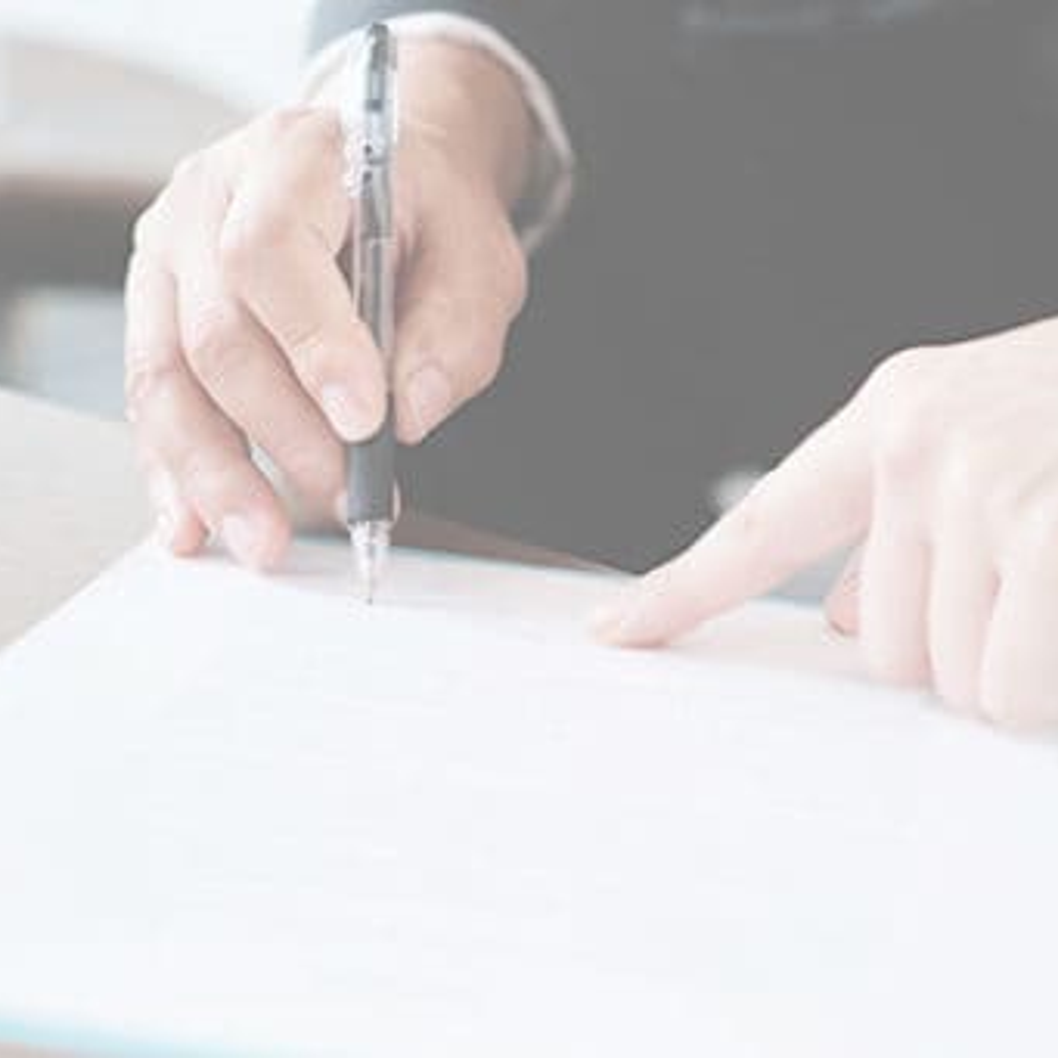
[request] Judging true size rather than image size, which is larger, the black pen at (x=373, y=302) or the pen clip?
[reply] When the black pen at (x=373, y=302) is compared to the pen clip, the one with the greater longest dimension is the black pen.
